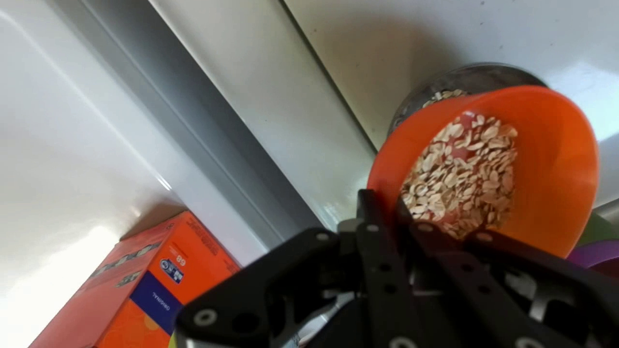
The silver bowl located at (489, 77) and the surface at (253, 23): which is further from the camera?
the surface at (253, 23)

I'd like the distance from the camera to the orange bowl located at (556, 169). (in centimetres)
19 cm

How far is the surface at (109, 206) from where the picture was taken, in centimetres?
37 cm

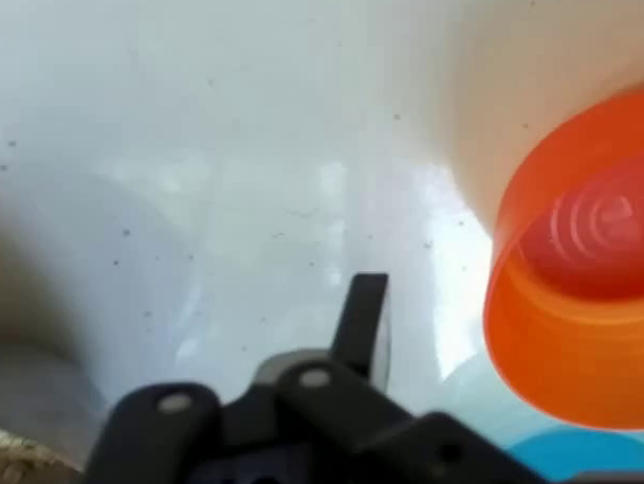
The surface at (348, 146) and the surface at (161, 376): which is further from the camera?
the surface at (161, 376)

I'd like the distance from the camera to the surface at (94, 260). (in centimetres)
28 cm

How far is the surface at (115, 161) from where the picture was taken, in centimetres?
25 cm

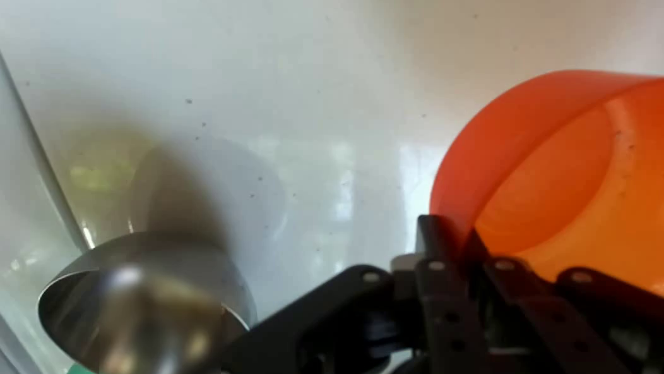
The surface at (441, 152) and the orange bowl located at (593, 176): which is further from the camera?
the surface at (441, 152)

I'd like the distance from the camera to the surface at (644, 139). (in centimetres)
17 cm

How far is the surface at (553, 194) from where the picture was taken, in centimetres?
19 cm

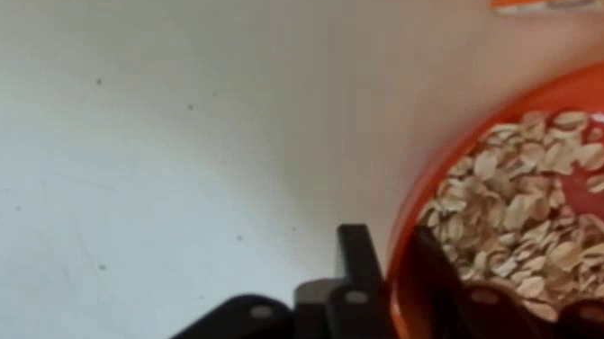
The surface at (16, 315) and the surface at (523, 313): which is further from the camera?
the surface at (16, 315)

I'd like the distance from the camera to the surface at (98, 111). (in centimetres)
18 cm

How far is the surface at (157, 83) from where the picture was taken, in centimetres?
18 cm

